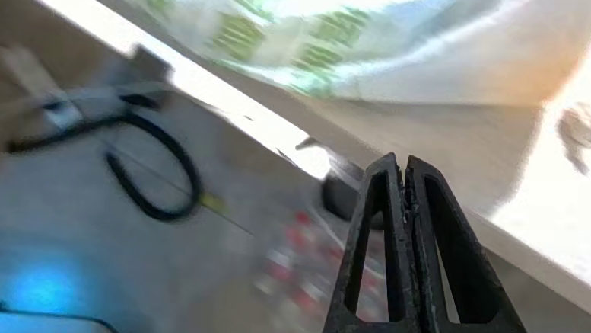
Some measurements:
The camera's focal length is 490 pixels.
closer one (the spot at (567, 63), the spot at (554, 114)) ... The spot at (567, 63)
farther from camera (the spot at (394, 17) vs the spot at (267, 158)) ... The spot at (267, 158)
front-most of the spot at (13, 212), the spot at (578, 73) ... The spot at (578, 73)
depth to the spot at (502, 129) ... 365 mm
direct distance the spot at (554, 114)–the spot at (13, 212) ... 1074 mm
